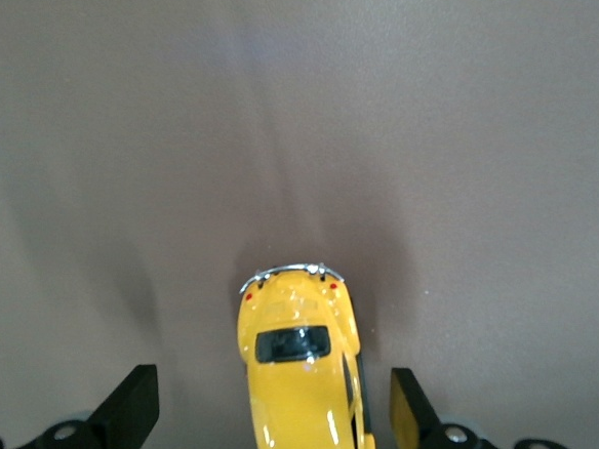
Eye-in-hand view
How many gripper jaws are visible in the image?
Two gripper jaws are visible.
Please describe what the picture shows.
The picture shows a yellow toy car on a plain greyish surface, positioned between the two black jaws of a gripper.
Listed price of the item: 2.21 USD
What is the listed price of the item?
The listed price of the item is 2.21 USD.
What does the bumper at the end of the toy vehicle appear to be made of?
The bumper appears to be made of shiny, chrome-like metal or plastic.
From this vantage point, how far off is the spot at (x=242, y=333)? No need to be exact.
15 centimetres.
